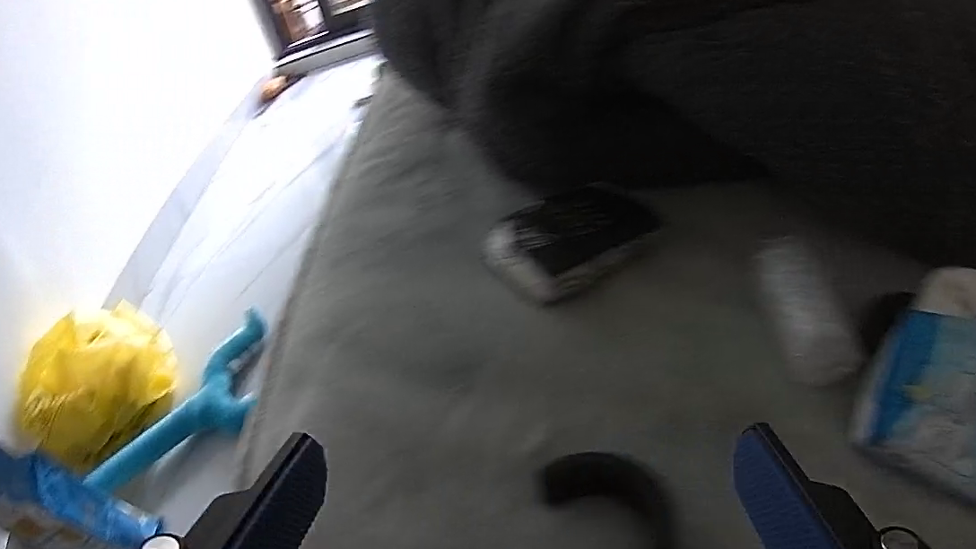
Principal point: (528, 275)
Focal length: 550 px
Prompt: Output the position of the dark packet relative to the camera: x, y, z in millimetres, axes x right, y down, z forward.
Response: (22, -18, 250)

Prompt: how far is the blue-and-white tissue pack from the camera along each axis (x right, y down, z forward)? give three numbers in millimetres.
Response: (142, 40, 136)

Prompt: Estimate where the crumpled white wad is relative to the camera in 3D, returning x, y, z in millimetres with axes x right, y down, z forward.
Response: (101, 15, 184)

